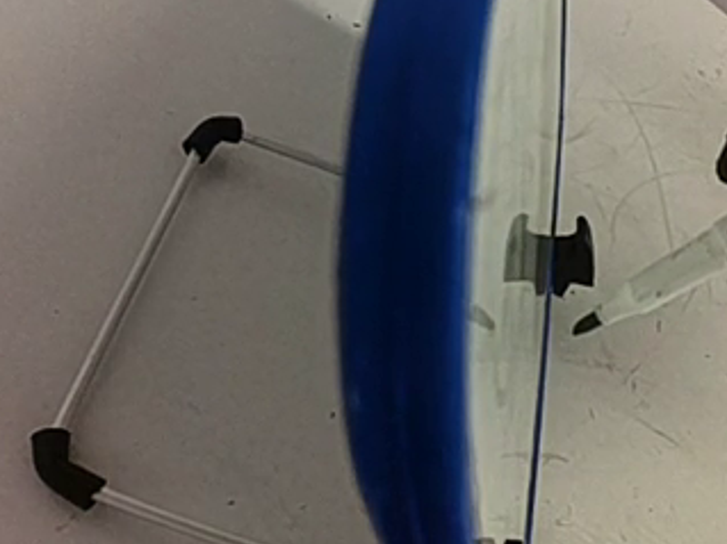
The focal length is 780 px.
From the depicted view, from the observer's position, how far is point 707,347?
34.7 cm

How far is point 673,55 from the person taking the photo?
1.731 ft

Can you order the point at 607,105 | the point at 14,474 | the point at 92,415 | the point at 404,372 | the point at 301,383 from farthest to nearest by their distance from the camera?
the point at 607,105 → the point at 301,383 → the point at 92,415 → the point at 14,474 → the point at 404,372

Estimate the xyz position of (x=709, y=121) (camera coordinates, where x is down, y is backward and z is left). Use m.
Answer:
(-0.101, -0.485, -0.236)

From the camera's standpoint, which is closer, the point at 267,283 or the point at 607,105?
the point at 267,283

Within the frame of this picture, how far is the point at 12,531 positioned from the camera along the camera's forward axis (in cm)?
19.7

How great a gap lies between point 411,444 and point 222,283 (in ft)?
0.776

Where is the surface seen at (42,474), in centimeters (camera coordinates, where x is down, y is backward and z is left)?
(5.9, -20.7, 9.3)

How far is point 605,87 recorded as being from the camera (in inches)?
17.92

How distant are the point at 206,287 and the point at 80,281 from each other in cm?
4.4

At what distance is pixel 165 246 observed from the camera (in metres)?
0.273

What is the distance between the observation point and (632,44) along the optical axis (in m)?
0.510

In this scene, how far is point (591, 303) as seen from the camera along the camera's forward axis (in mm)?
335

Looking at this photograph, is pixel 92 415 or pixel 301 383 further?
pixel 301 383

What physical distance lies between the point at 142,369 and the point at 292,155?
4.75 inches

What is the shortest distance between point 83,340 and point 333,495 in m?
0.093

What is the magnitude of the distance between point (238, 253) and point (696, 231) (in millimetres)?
259

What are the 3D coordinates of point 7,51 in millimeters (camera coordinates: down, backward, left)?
(-88, -297, 153)

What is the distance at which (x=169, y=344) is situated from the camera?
251 mm

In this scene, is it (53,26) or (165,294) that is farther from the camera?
(53,26)

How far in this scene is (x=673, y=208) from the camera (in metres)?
0.405

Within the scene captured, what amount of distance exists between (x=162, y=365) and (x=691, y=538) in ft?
0.684

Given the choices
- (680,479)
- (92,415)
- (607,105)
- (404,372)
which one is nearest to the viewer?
(404,372)
